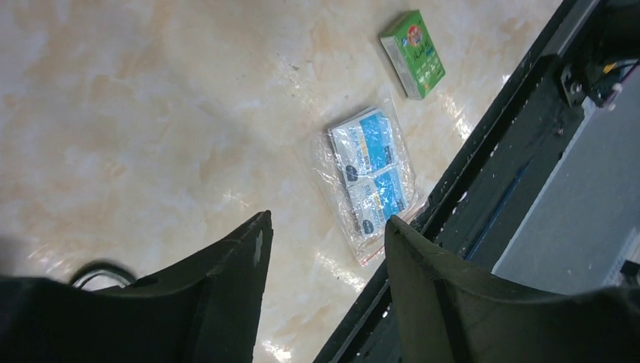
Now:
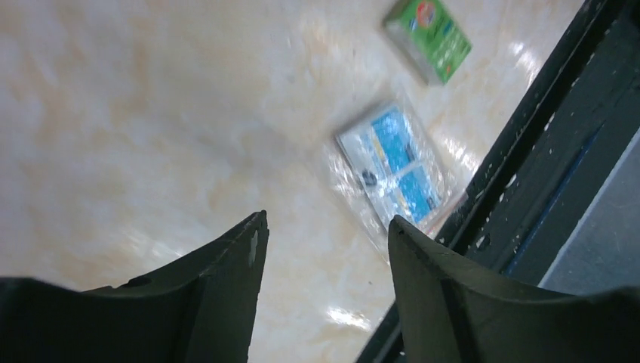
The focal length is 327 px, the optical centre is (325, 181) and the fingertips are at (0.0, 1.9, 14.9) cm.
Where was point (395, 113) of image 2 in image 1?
[380, 116]
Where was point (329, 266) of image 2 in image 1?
[303, 256]
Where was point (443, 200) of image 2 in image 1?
[410, 204]
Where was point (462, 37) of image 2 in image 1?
[439, 63]
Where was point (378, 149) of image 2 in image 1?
[362, 147]
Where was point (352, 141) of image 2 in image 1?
[341, 135]
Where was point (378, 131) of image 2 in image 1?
[365, 130]
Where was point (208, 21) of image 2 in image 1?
out of view
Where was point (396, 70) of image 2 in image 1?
[384, 80]
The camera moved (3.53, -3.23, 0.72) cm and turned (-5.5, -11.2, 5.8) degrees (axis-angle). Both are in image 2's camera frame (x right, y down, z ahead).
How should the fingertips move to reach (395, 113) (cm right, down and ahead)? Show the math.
Same point in image 1: (380, 116)
Lens distortion: small
With the camera's turn undone = (380, 116) rotated by (5.5, 11.2, -5.8) degrees = (442, 69)
Shift in x = 442 - 395 = 47 px
Pixels from centre = 442 - 325 = 117 px
Depth = (focal length * move right - pixels from centre * move ahead) / shift = (327 * 3.53 - 117 * 0.72) / 47 = (1154.31 - 84.24) / 47 = 1070.07 / 47 = 22.8 cm
Right of the camera = (x - centre x) * depth / focal length = (395 - 325) * 22.8 / 327 = 4.9 cm
Down from the camera = (y - centre y) * depth / focal length = (113 - 181) * 22.8 / 327 = -4.7 cm
Offset = (right, down, depth) - fingertips = (4.9, -4.7, 22.8) - (0.0, 1.9, 14.9) = (4.9, -6.6, 7.9) cm
Would the fingertips close on that exact spot? no
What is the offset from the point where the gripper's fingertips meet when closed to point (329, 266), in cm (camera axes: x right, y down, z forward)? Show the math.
Same point in image 1: (303, 256)
Lens distortion: small
With the camera's turn undone = (303, 256) rotated by (5.5, 11.2, -5.8) degrees = (373, 223)
Shift in x = 373 - 329 = 44 px
Pixels from centre = 373 - 325 = 48 px
Depth = (focal length * move right - pixels from centre * move ahead) / shift = (327 * 3.53 - 48 * 0.72) / 44 = (1154.31 - 34.56) / 44 = 1119.75 / 44 = 25.4 cm
Right of the camera = (x - centre x) * depth / focal length = (329 - 325) * 25.4 / 327 = 0.3 cm
Down from the camera = (y - centre y) * depth / focal length = (266 - 181) * 25.4 / 327 = 6.6 cm
Offset = (right, down, depth) - fingertips = (0.3, 6.6, 25.4) - (0.0, 1.9, 14.9) = (0.3, 4.7, 10.5) cm
Would the fingertips close on that exact spot? no
